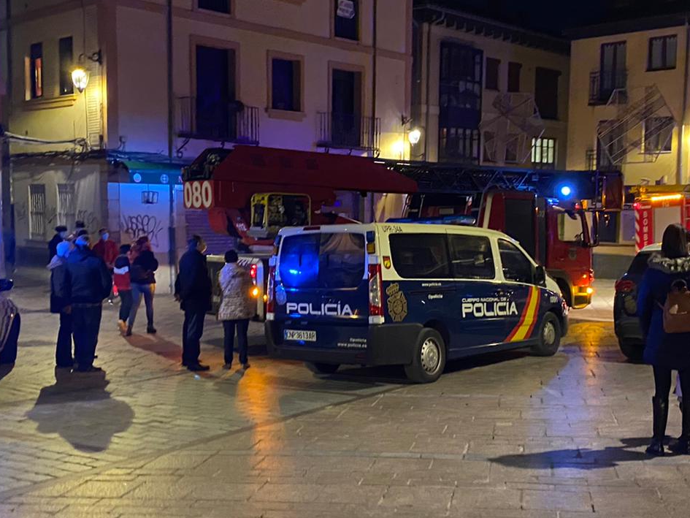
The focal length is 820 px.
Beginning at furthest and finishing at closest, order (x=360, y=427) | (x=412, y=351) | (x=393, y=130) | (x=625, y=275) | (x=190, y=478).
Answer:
(x=393, y=130) > (x=625, y=275) > (x=412, y=351) > (x=360, y=427) > (x=190, y=478)

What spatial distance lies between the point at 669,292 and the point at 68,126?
19277 millimetres

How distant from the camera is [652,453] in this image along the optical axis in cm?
632

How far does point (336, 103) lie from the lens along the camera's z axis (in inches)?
1013

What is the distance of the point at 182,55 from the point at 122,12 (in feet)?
6.08

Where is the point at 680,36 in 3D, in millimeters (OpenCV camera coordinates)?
(11808, -7831, 28448)

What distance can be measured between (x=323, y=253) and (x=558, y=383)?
3.13 meters

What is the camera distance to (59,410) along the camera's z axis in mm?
8393

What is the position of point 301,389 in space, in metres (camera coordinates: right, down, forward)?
(-0.49, 1.47, 9.38)

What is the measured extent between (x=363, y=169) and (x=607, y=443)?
961cm

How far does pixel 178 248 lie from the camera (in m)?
22.0

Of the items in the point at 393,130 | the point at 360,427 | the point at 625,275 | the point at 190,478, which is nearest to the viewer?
the point at 190,478

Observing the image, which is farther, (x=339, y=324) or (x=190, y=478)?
(x=339, y=324)

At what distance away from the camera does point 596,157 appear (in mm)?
31078

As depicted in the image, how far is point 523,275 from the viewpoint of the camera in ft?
36.1

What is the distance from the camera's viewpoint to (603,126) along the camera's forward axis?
30.6 meters

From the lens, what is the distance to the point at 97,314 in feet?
33.9

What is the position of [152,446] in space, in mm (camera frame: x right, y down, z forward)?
(-1611, 1574, 7034)

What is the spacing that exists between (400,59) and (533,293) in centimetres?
1728

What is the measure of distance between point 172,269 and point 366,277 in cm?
1274

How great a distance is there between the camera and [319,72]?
24.7 meters

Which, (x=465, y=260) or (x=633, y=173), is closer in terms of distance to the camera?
(x=465, y=260)

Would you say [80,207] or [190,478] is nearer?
[190,478]
